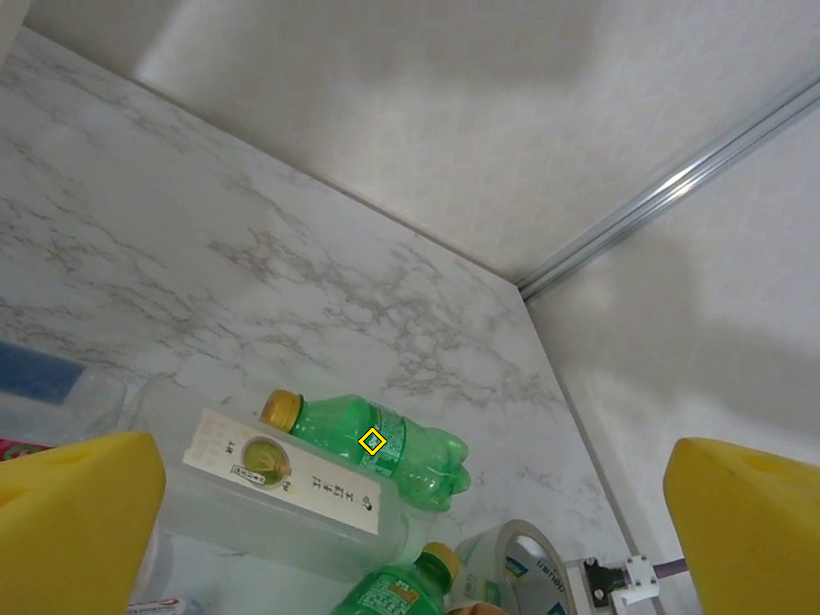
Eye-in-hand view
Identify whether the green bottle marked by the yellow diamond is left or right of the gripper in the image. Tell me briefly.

Left, I think.

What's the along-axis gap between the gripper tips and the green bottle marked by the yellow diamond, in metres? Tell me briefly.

The green bottle marked by the yellow diamond is 0.181 meters ahead.

